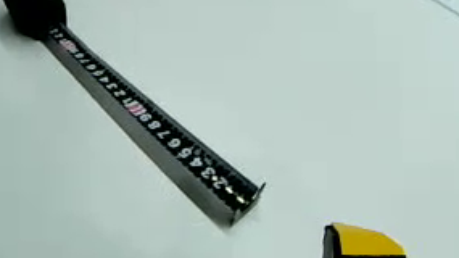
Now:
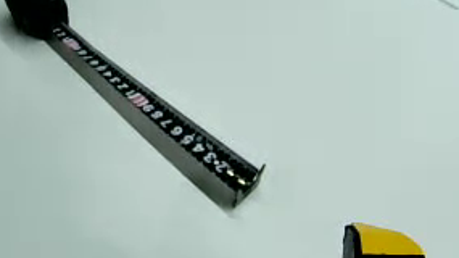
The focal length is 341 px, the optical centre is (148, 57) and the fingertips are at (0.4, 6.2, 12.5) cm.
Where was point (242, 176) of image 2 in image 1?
[241, 193]
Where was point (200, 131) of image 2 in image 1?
[199, 144]
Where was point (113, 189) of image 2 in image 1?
[107, 202]
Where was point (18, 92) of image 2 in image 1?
[12, 95]
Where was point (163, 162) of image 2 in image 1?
[160, 175]
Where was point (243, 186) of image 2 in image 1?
[242, 204]
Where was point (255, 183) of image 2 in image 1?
[254, 201]
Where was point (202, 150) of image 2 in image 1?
[200, 165]
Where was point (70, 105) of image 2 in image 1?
[65, 110]
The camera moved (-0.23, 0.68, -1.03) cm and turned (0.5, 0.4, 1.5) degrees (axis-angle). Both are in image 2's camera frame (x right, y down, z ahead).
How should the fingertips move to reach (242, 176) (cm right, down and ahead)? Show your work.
Match in image 1: (241, 193)
Lens distortion: too large to triangulate
Depth by eye ~ 18.6 cm
Right of the camera ~ 5.5 cm
Down from the camera ~ 6.9 cm
From the fingertips = (right, down, depth) - fingertips = (5.5, 6.9, 18.6) - (0.4, 6.2, 12.5) = (5.1, 0.7, 6.1) cm
Is that point where the fingertips would close? no
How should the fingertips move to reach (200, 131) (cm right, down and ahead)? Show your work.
Match in image 1: (199, 144)
Lens distortion: small
With the camera's turn undone = (199, 144) rotated by (-0.5, -0.4, -1.5) degrees = (199, 146)
Disparity in y = 146 - 131 = 15 px
Pixels from centre = 146 - 57 = 89 px
Depth = (focal length * move down - pixels from centre * move ahead) / disparity = (341 * 0.68 - 89 * (-1.03)) / 15 = (231.88 - (-91.67)) / 15 = 323.55 / 15 = 21.6 cm
Right of the camera ~ 3.4 cm
Down from the camera ~ 4.8 cm
From the fingertips = (right, down, depth) - fingertips = (3.4, 4.8, 21.6) - (0.4, 6.2, 12.5) = (3.0, -1.4, 9.1) cm
Is that point where the fingertips would close? no
